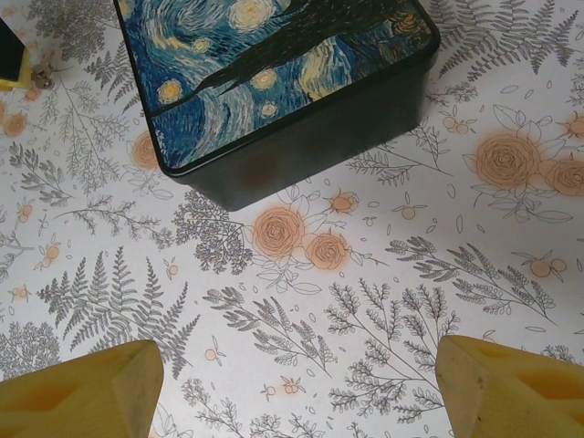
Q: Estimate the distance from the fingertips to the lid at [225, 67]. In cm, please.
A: 18.6 cm
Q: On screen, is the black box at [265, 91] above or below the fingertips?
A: above
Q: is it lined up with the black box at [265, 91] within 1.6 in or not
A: no
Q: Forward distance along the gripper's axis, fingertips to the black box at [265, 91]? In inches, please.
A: 6.0 in
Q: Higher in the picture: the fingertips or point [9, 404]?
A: the fingertips
